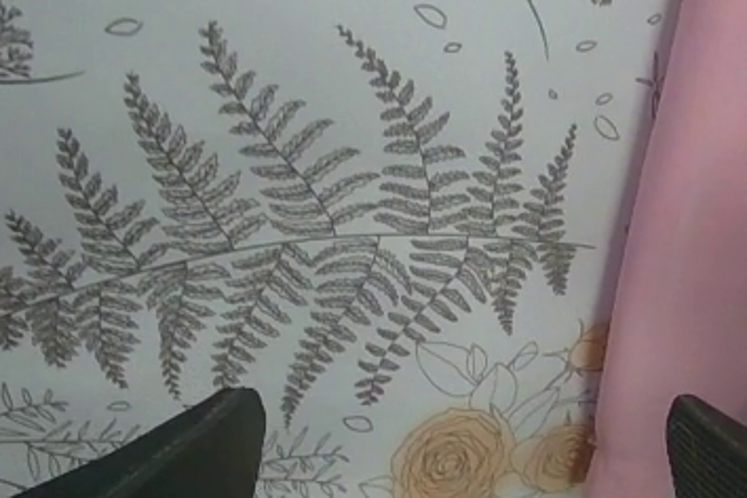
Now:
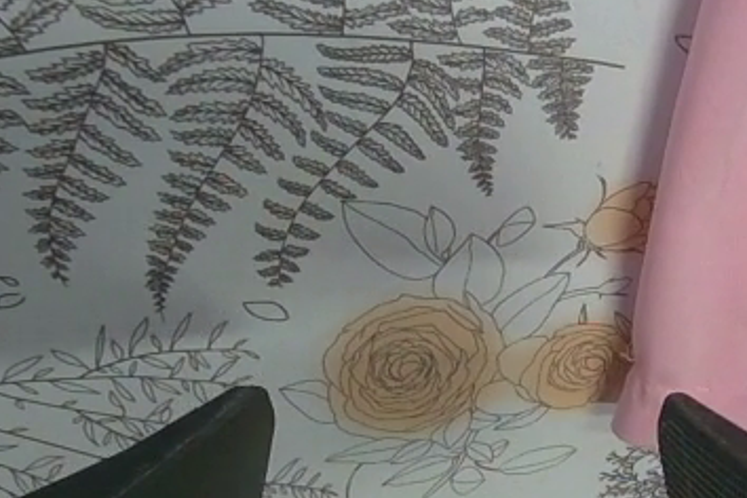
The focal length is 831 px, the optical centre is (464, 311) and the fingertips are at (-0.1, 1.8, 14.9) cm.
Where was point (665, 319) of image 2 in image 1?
[619, 410]
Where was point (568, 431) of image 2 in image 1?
out of view
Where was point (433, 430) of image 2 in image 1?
out of view
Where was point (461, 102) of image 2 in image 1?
[495, 273]
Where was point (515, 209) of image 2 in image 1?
[526, 344]
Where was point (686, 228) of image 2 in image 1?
[632, 342]
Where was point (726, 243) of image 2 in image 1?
[658, 359]
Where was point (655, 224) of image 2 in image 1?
[611, 345]
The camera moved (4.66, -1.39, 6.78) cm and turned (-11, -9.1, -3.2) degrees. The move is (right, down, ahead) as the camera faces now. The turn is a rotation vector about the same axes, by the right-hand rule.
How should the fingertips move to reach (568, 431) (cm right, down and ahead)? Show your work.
Same point in image 1: out of view, so can't triangulate
Depth ≈ 20.9 cm
Right of the camera = (x - centre x) × depth / focal length = (568 - 464) × 20.9 / 831 = 2.6 cm
Down from the camera = (y - centre y) × depth / focal length = (431 - 311) × 20.9 / 831 = 3.0 cm
From the fingertips = (right, down, depth) - fingertips = (2.6, 3.0, 20.9) - (-0.1, 1.8, 14.9) = (2.7, 1.2, 6.0) cm
Would closing now pinch that exact spot? no
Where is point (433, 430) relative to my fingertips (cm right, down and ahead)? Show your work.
Same point in image 1: out of view, so can't triangulate
Depth ≈ 19.7 cm
Right of the camera = (x - centre x) × depth / focal length = (433 - 464) × 19.7 / 831 = -0.7 cm
Down from the camera = (y - centre y) × depth / focal length = (430 - 311) × 19.7 / 831 = 2.8 cm
From the fingertips = (right, down, depth) - fingertips = (-0.7, 2.8, 19.7) - (-0.1, 1.8, 14.9) = (-0.6, 1.0, 4.8) cm
Would closing now pinch that exact spot? no
